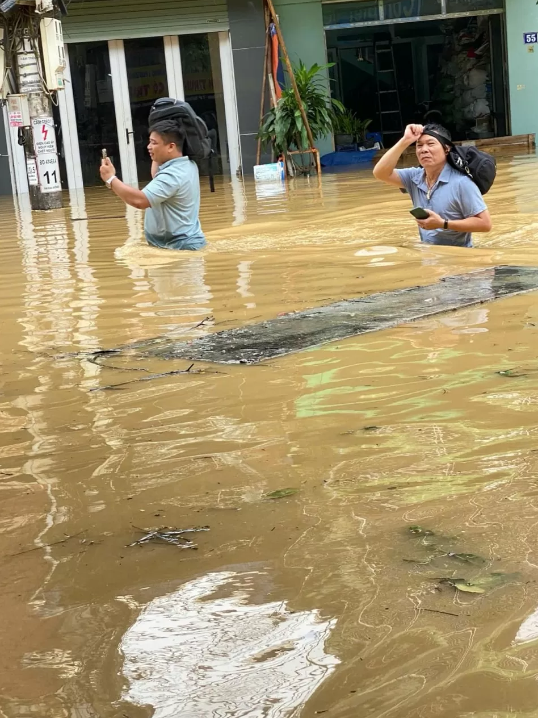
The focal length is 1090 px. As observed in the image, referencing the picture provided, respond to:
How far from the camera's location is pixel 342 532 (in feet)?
8.83

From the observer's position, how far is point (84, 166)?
2124 cm

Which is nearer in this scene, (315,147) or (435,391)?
(435,391)

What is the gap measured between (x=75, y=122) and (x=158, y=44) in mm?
2172

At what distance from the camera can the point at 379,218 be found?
10.4 m

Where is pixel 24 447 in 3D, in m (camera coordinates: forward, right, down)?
(3.73, -0.83, 0.30)

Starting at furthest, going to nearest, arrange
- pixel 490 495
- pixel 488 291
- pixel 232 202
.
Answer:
pixel 232 202 > pixel 488 291 > pixel 490 495

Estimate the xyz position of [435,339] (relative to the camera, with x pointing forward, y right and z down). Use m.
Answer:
(5.02, 0.76, -0.09)

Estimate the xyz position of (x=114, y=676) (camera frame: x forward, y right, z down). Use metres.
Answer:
(2.05, -0.29, 0.59)

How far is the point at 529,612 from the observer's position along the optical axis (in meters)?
2.16

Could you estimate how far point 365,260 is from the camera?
7900 millimetres

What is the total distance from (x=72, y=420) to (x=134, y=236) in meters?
6.83

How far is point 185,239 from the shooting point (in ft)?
28.5

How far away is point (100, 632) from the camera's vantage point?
2248 mm

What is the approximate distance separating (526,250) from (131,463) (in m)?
5.20

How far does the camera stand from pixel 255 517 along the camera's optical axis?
286 centimetres

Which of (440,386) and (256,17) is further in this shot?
(256,17)

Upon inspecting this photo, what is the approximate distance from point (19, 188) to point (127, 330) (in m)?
15.7

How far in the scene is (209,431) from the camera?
148 inches

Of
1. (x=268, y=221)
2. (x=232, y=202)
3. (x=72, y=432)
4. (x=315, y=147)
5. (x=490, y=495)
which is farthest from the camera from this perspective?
(x=315, y=147)

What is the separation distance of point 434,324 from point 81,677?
357cm

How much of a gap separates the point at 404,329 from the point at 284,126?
13756 mm

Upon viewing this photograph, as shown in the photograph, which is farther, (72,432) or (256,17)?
(256,17)
